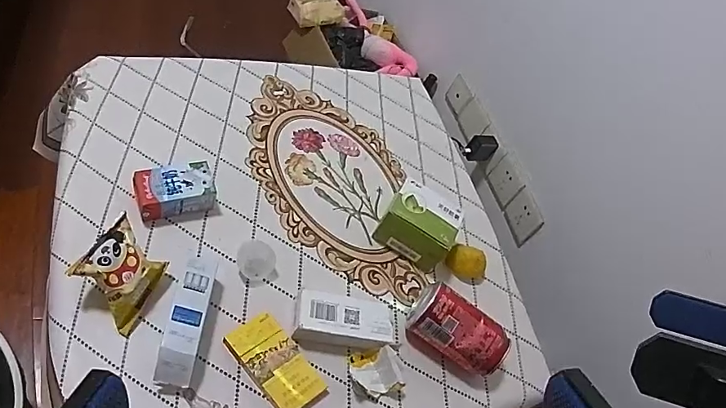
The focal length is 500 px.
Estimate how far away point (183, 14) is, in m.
1.430
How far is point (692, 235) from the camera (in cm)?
65.2
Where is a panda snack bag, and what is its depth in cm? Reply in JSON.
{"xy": [117, 272], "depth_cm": 43.2}
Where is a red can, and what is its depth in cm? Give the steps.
Position in the image: (456, 331)
Edge pixels: (442, 355), (476, 306)
Apparent span = √((476 − 442)² + (355 − 306)²) = 60 px
True span ≈ 6.3 cm
Distance = focal length × true span / apparent span = 500 × 6.3 / 60 = 52.5 cm
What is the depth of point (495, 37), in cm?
103.3
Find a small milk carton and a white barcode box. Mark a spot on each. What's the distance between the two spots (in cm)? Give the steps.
Small milk carton: at (172, 189), depth ≈ 51.8 cm
White barcode box: at (346, 320), depth ≈ 49.5 cm
Offset across the image ≈ 22.9 cm
Depth offset = 51.8 − 49.5 = 2.3 cm
Distance = √(offset across the image² + depth offset²) = √(22.9² + 2.3²) = 23.0 cm
